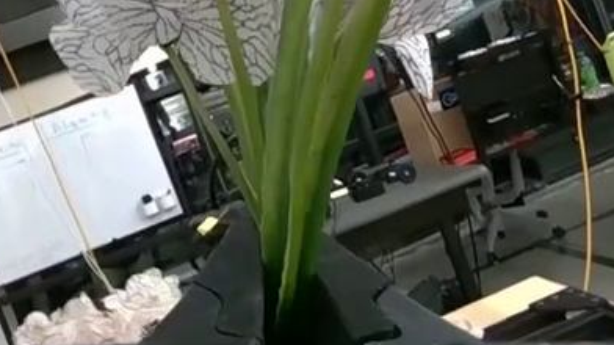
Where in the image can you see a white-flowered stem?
(281, 156)

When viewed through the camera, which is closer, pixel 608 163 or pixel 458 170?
pixel 458 170

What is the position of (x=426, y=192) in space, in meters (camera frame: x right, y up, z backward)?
(0.212, -0.034, -0.961)

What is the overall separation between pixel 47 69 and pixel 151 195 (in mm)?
1113

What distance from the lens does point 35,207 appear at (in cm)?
282.5

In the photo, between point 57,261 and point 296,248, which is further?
point 57,261

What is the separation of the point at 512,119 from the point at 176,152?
77.61 inches

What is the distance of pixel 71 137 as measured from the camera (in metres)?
2.884

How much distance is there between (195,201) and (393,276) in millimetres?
1318

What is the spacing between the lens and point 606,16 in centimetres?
398.7

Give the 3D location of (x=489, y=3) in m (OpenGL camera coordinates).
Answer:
(1.296, 1.221, -3.808)

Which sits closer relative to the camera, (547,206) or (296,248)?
(296,248)

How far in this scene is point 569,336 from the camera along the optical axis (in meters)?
0.610

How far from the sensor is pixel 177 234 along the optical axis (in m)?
3.057

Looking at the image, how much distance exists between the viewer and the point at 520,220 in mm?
3451

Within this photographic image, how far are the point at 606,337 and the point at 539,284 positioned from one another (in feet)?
0.527

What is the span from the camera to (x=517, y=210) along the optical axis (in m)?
3.595

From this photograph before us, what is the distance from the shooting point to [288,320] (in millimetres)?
82
